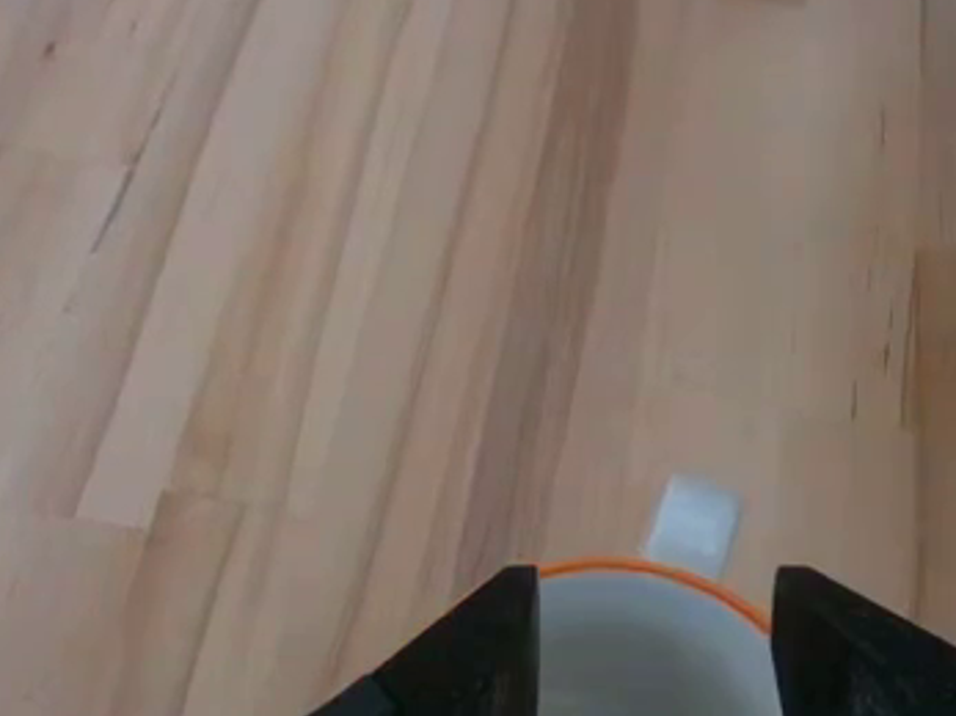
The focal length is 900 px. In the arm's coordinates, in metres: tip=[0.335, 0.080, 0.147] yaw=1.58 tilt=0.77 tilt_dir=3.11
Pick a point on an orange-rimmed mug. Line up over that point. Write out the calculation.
Orange-rimmed mug: pixel (643, 673)
Where the gripper would land: (632, 704)
Offset right in the picture ~ 0.002 m
Offset up in the picture ~ 0.006 m
Picture right, in the arm's axes = (cos(yaw), sin(yaw)) = (cos(1.58), sin(1.58)) = (-0.009, 1.000)
Picture up, in the arm's axes = (-sin(yaw), cos(yaw)) = (-1.000, -0.009)
Move = offset right * picture right + offset up * picture up = 0.002 * (-0.009, 1.000) + 0.006 * (-1.000, -0.009) = (-0.006, 0.002) m
Target = tip + move = (0.335, 0.080) + (-0.006, 0.002) = (0.329, 0.082) m
Distance to move = sqrt((-0.006)**2 + 0.002**2) = 0.006 m
Lined up already (within 0.02 m)? 0.006 < 0.02, so yes
